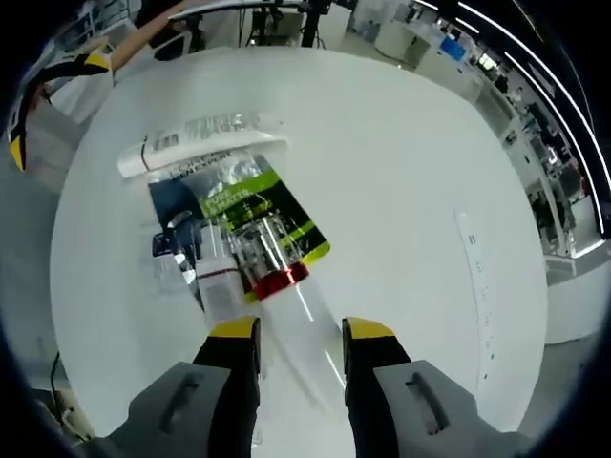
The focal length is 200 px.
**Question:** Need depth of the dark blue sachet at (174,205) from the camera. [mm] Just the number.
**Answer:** 153

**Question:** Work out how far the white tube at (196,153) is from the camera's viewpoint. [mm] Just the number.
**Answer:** 167

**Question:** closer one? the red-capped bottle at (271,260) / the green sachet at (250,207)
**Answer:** red-capped bottle

